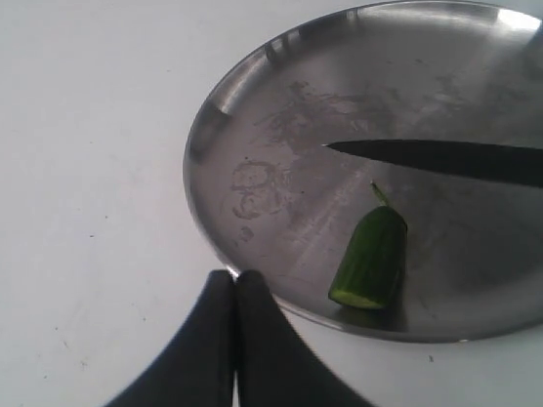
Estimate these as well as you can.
| the plate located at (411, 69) vertical offset from gripper line, tool frame | 3 centimeters up |
